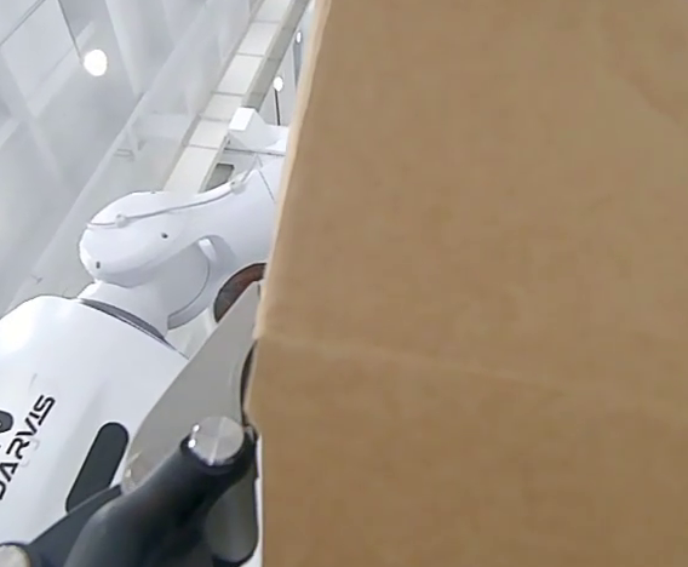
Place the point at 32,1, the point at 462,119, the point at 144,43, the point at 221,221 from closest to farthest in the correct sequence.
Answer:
the point at 462,119
the point at 221,221
the point at 32,1
the point at 144,43

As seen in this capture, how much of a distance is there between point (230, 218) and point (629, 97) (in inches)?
20.23

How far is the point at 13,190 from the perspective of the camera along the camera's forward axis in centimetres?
449.5

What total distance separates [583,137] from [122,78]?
19.680 ft

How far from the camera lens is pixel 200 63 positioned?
622.5 centimetres

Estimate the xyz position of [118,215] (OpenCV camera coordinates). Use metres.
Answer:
(-0.235, -0.069, 0.568)

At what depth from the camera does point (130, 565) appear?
0.215 feet

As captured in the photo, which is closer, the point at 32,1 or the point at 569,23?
the point at 569,23

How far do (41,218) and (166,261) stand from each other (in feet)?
16.125

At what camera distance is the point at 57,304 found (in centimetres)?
48.1

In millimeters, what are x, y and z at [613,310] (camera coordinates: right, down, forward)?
(28, 3, 63)

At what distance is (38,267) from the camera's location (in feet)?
15.846

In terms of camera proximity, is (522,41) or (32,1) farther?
(32,1)

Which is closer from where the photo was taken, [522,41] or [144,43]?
[522,41]

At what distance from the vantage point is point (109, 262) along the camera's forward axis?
1.804 ft

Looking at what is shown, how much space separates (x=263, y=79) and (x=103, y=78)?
1.862 meters

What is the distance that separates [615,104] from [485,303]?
0.041 m

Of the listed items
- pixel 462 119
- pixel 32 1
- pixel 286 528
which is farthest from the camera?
pixel 32 1

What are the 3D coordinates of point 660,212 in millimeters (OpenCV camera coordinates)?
(38, -9, 71)

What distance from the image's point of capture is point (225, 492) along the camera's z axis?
3.04 inches

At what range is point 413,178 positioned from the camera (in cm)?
7.0

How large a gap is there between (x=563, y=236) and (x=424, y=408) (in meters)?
0.027

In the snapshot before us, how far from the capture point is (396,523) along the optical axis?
5.6cm
